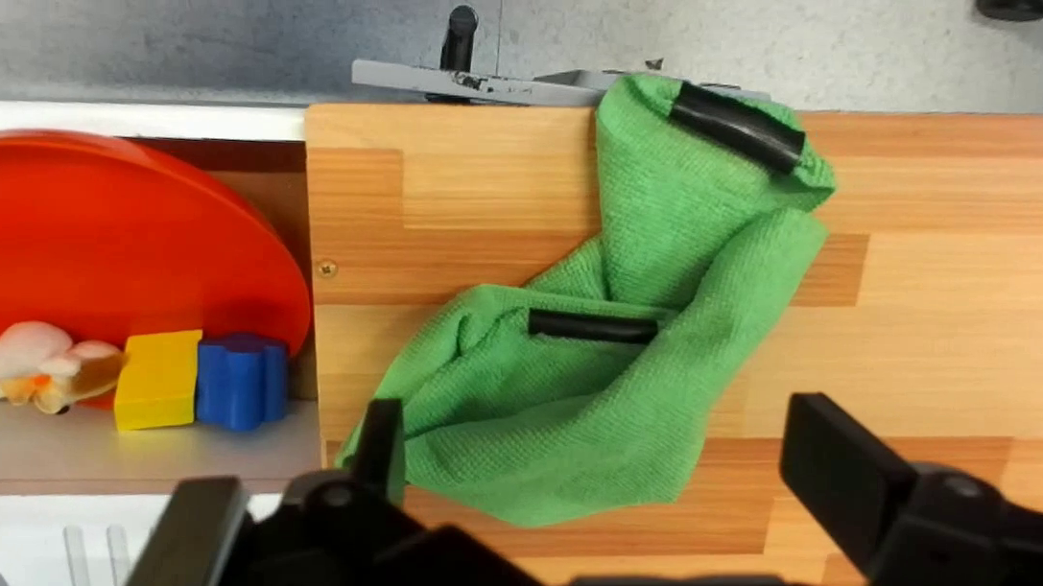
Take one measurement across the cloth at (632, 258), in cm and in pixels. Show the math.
Actual span ≈ 18.2 cm
Edge pixels: (487, 513), (726, 95)
Span in pixels = √((726 - 487)² + (513 - 95)²) = 482 px
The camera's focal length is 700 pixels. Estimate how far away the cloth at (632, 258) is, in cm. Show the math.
Depth = focal length · actual span / span in pixels = 700 · 18.2 / 482 = 26.4 cm
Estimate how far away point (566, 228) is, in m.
0.280
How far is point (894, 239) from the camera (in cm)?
29.0
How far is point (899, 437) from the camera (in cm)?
31.9
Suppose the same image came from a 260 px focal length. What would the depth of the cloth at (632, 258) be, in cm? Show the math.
Depth = focal length · actual span / span in pixels = 260 · 18.2 / 482 = 9.8 cm
